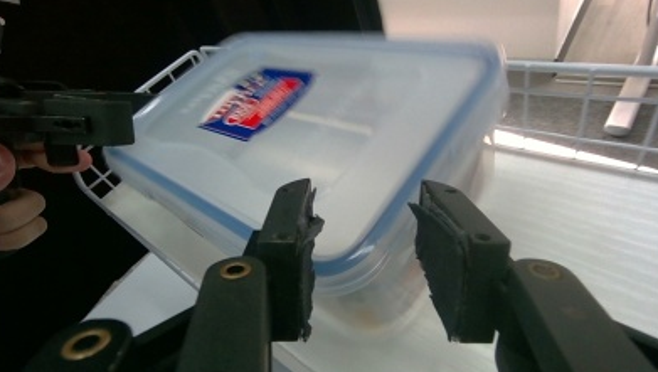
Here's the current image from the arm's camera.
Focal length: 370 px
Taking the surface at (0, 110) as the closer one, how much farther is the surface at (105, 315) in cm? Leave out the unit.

31.1

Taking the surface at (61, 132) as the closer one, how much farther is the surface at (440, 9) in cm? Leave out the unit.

134.1

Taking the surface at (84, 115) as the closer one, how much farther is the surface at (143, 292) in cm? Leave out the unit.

31.2

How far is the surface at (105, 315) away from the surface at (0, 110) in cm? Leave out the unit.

40.2

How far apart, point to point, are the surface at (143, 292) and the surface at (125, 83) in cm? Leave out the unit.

81.9

